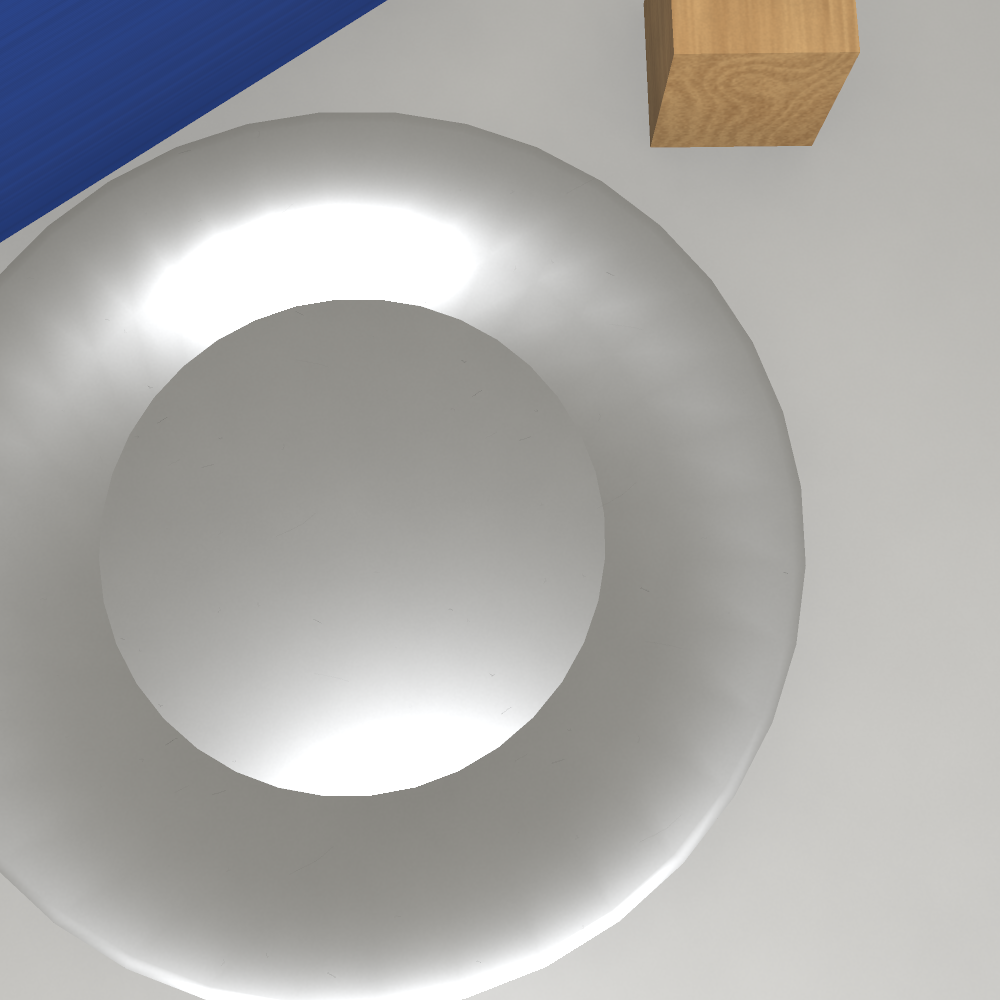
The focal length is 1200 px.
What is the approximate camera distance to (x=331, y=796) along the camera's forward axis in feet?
0.98

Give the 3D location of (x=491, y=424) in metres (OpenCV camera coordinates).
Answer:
(-0.002, -0.020, 0.320)

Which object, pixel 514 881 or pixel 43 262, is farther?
pixel 43 262

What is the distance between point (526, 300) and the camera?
1.059ft

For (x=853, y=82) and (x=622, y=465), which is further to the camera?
(x=853, y=82)

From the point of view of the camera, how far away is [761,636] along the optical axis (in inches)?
11.68

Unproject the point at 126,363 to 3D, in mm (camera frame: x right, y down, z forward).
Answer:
(-99, -36, 319)

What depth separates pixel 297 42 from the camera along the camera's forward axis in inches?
13.46

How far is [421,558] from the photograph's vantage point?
312 millimetres

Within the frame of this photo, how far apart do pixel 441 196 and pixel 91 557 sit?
13.3 centimetres

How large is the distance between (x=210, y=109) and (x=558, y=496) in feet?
0.49

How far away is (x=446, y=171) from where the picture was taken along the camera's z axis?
0.33 metres

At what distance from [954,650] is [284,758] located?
0.572ft

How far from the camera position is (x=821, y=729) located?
12.09 inches

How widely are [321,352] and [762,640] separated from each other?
0.453ft

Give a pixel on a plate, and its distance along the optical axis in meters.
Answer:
[375, 561], 0.312 meters

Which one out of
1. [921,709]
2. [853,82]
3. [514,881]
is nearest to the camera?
[514,881]

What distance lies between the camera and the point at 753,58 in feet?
0.98
